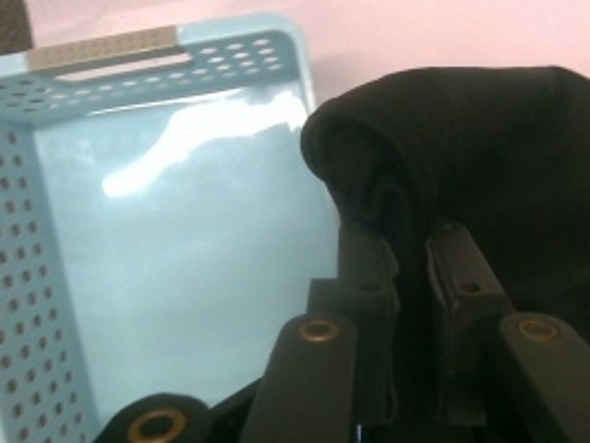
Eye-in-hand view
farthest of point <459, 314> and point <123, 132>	Point <123, 132>.
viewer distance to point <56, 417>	330 millimeters.
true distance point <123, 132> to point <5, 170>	74 millimeters.
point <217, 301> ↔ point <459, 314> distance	294 millimeters.
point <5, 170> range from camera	323 millimeters.
